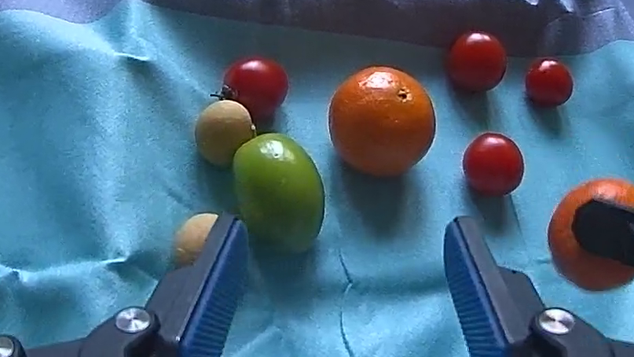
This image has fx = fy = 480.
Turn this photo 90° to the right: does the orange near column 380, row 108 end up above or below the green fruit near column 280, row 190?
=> Below.
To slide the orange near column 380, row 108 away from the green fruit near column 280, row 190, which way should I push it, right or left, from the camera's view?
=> Right.
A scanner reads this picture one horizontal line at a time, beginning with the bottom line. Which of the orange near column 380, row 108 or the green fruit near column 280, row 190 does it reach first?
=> The green fruit.
